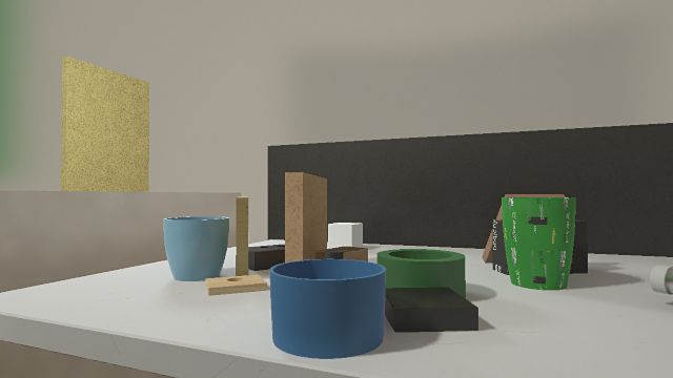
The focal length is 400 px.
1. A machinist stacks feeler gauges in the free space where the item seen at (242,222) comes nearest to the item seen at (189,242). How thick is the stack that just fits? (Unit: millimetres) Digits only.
12
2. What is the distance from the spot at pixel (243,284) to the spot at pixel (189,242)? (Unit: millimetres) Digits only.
109
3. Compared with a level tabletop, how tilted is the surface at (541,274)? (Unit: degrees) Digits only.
81
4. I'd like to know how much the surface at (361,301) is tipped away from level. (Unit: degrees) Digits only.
88
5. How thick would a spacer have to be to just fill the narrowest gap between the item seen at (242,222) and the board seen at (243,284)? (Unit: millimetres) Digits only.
11
